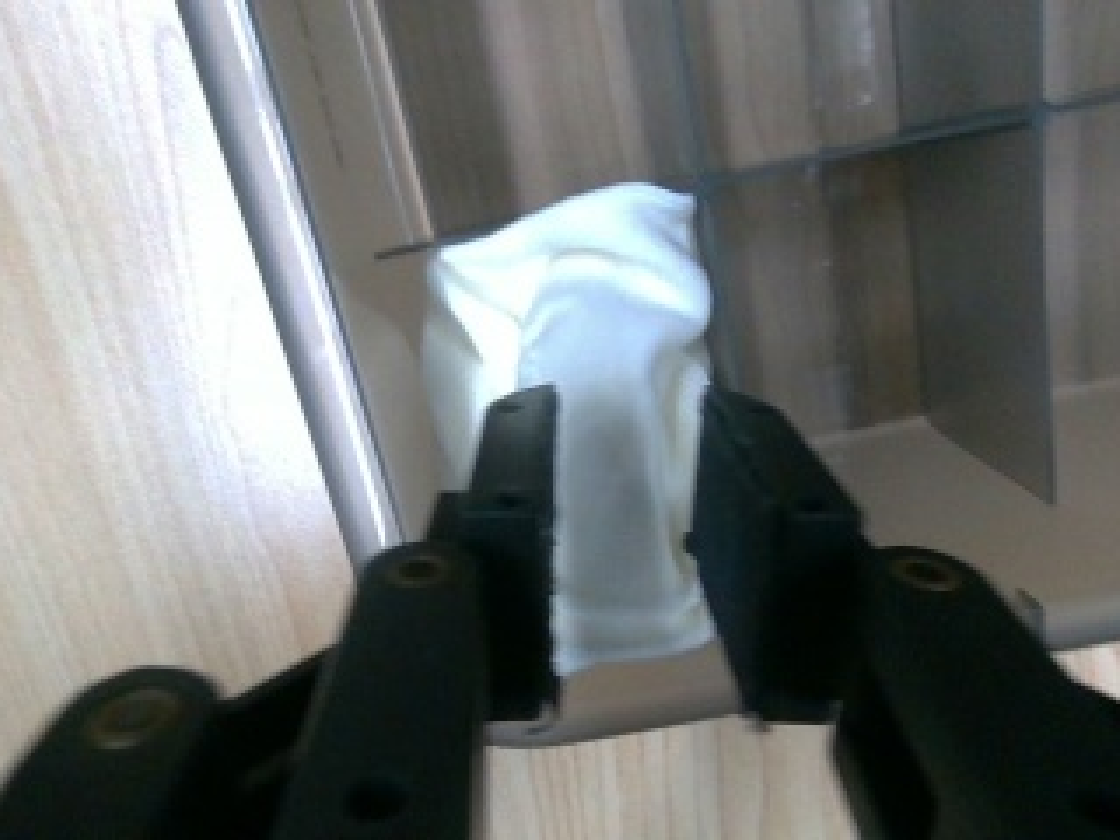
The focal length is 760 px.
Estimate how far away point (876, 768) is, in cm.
6.3
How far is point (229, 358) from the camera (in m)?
0.19
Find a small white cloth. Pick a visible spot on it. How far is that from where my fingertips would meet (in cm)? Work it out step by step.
Where the fingertips would meet: pixel (612, 463), depth: about 11.2 cm
Small white cloth: pixel (572, 299), depth: about 12.3 cm
Forward = object depth - fingertip depth = 12.3 - 11.2 = 1.1 cm
Right of the fingertips: about -0.6 cm
Down from the fingertips: about -2.6 cm
Total distance = sqrt(forward^2 + right^2 + down^2) = sqrt(1.1^2 + (-0.6)^2 + (-2.6)^2) = 2.9 cm
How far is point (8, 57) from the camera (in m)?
0.17
